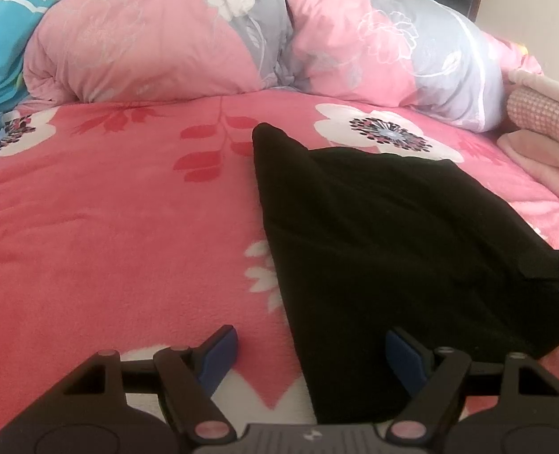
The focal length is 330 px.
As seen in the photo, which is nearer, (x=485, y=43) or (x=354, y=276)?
(x=354, y=276)

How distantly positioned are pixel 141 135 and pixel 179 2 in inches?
9.57

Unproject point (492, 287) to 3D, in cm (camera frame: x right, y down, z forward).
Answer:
(15.1, 4.1, 19.9)

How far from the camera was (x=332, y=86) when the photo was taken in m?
0.583

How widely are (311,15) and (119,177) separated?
0.416 metres

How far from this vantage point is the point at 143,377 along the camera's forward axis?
0.088 m

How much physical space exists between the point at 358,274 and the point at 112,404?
0.156 m

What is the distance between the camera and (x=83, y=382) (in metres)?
0.077

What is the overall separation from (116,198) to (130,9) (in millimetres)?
352

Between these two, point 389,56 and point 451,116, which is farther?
point 451,116

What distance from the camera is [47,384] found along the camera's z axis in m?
0.116

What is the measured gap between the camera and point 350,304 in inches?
6.86

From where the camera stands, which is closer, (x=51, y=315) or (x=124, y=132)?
(x=51, y=315)

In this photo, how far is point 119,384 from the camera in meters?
0.076

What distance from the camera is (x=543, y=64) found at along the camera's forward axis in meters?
1.197

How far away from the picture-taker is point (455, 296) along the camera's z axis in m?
0.186

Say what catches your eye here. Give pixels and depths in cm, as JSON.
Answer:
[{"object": "pink floral bedspread", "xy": [99, 240], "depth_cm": 20.8}]

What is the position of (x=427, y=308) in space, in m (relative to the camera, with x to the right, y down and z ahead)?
(0.086, 0.047, 0.177)
